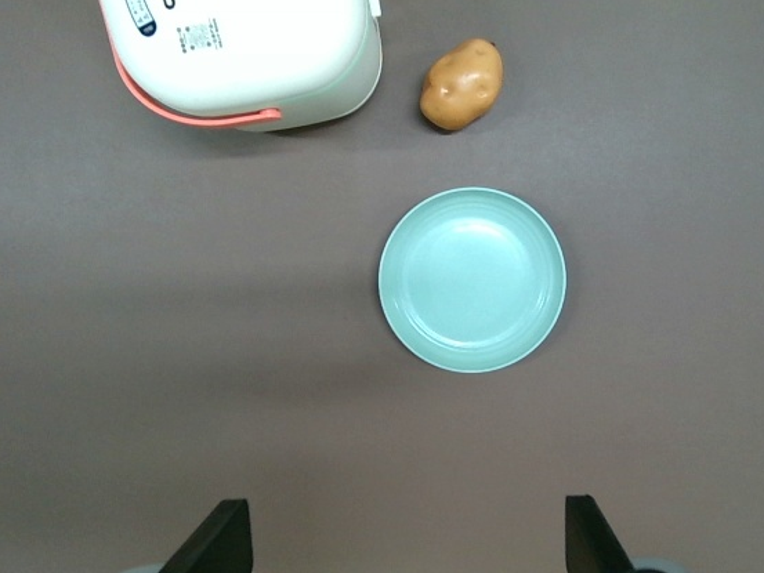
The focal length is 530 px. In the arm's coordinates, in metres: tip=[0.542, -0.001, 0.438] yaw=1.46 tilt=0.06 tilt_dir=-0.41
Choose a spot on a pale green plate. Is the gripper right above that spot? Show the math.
Pale green plate: pixel (473, 279)
Spot straight below the gripper: (447, 283)
Offset right in the image ≈ 0.028 m
Offset up in the image ≈ 0.003 m
Image right, in the arm's axes = (cos(yaw), sin(yaw)) = (cos(1.46), sin(1.46)) = (0.111, 0.994)
Image up, in the arm's axes = (-sin(yaw), cos(yaw)) = (-0.994, 0.111)
Move = offset right · image right + offset up · image up = 0.028 · (0.111, 0.994) + 0.003 · (-0.994, 0.111) = (0.000, 0.028) m
Goal = tip + move = (0.542, -0.001) + (0.000, 0.028) = (0.542, 0.027) m
Distance to move = √(0.000² + 0.028²) = 0.028 m
Lined up (within 0.02 m)? 0.028 ≥ 0.02, so no
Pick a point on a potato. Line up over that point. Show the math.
Potato: pixel (463, 84)
Spot straight below the gripper: (447, 283)
Offset right in the image ≈ 0.020 m
Offset up in the image ≈ 0.193 m
Image right, in the arm's axes = (cos(yaw), sin(yaw)) = (cos(1.46), sin(1.46)) = (0.111, 0.994)
Image up, in the arm's axes = (-sin(yaw), cos(yaw)) = (-0.994, 0.111)
Move = offset right · image right + offset up · image up = 0.020 · (0.111, 0.994) + 0.193 · (-0.994, 0.111) = (-0.190, 0.041) m
Goal = tip + move = (0.542, -0.001) + (-0.190, 0.041) = (0.352, 0.040) m
Distance to move = √((-0.190)² + 0.041²) = 0.194 m
Lined up already (within 0.02 m)? 0.194 ≥ 0.02, so no
